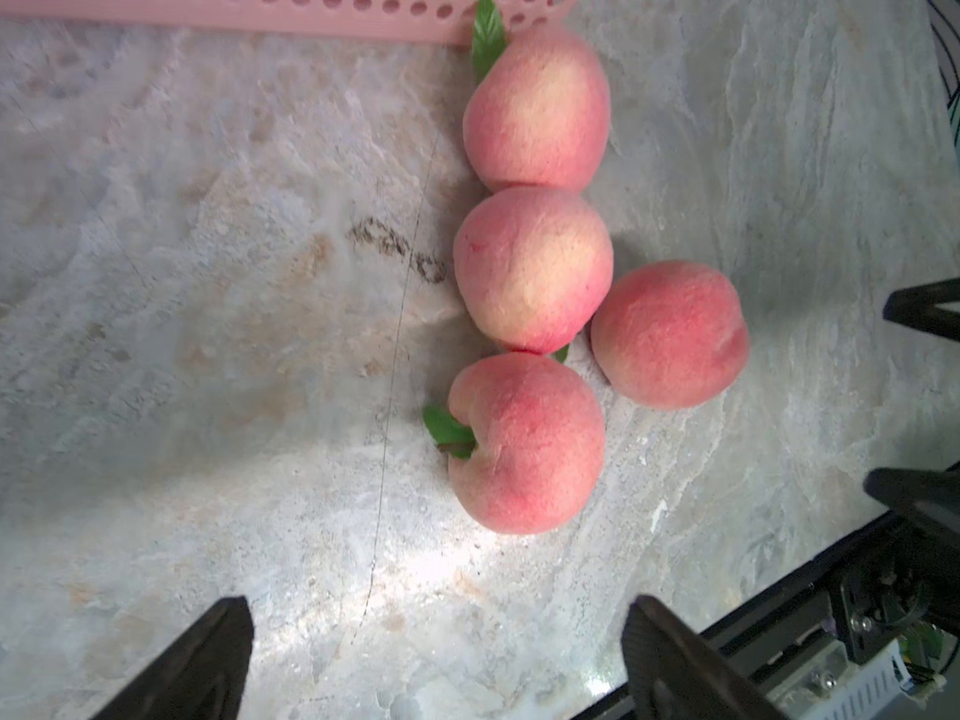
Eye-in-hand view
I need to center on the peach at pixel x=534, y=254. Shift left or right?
right
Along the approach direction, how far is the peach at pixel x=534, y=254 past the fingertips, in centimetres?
approx. 12.1 centimetres
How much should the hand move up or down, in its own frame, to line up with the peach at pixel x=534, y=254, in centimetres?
up by 5.1 centimetres
